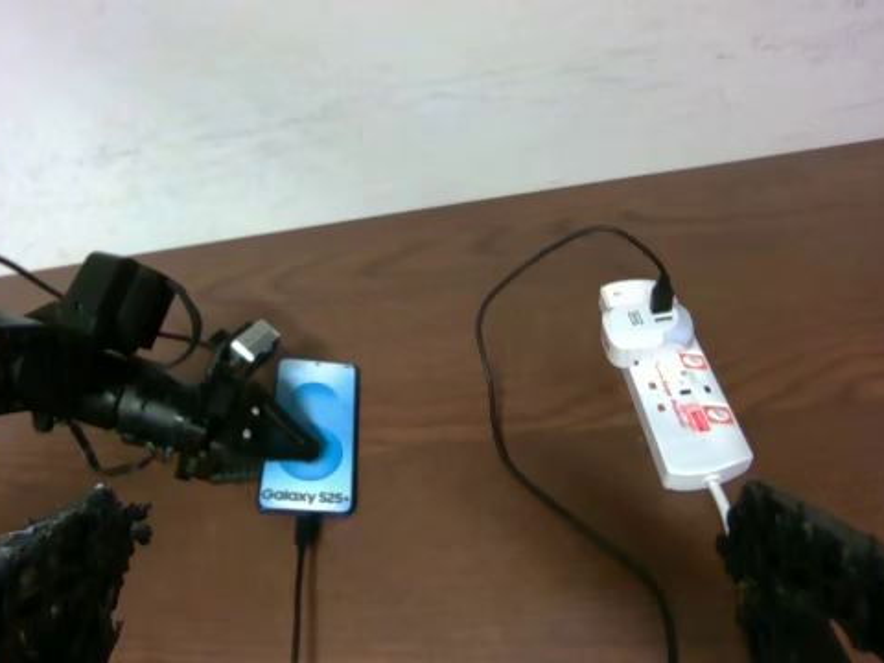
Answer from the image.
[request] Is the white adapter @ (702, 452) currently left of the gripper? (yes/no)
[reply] No.
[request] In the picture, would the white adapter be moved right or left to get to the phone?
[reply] left
